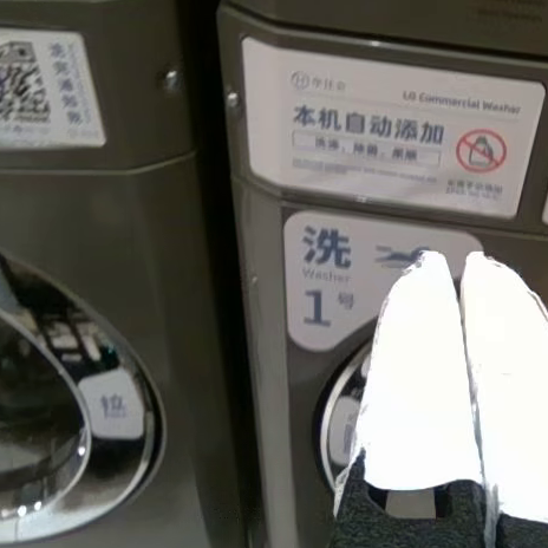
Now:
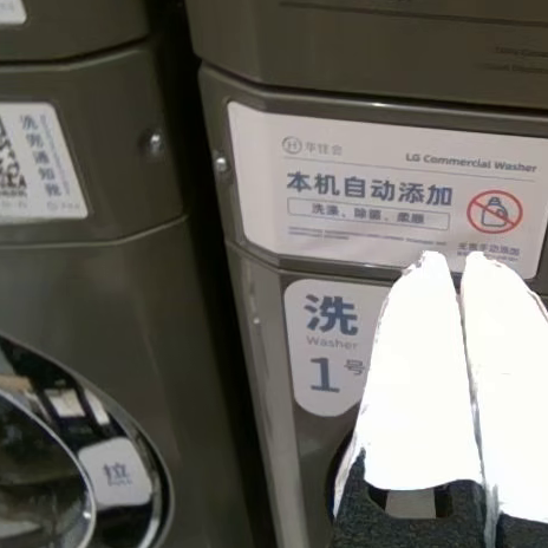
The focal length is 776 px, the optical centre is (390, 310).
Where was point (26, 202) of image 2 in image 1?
[48, 128]
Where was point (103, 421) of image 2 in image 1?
[99, 356]
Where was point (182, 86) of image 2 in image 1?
[199, 26]
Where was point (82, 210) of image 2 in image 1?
[100, 139]
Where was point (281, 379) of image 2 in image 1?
[276, 312]
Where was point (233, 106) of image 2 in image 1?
[247, 42]
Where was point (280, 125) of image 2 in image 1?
[290, 61]
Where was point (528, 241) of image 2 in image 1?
[510, 180]
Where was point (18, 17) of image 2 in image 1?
out of view
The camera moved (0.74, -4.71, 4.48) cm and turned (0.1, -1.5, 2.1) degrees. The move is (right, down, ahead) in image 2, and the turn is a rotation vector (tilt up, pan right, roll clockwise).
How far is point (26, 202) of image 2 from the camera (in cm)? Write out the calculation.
Same point in image 1: (48, 128)
Lens distortion: small
With the camera's turn undone = (48, 128) rotated by (-0.1, 1.5, -2.1) degrees = (66, 144)
Shift in y = 144 - 202 = -58 px
Pixels from centre = 144 - 310 = -166 px
Depth = (focal length * move down - pixels from centre * move ahead) / shift = (776 * (-4.71) - (-166) * 4.48) / (-58) = (-3654.96 - (-743.68)) / (-58) = -2911.28 / (-58) = 50.2 cm
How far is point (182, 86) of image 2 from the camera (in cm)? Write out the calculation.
Same point in image 1: (199, 26)
Lens distortion: small
With the camera's turn undone = (199, 26) rotated by (-0.1, 1.5, -2.1) degrees = (210, 36)
Shift in y = 36 - 86 = -50 px
Pixels from centre = 36 - 310 = -274 px
Depth = (focal length * move down - pixels from centre * move ahead) / shift = (776 * (-4.71) - (-274) * 4.48) / (-50) = (-3654.96 - (-1227.52)) / (-50) = -2427.44 / (-50) = 48.5 cm
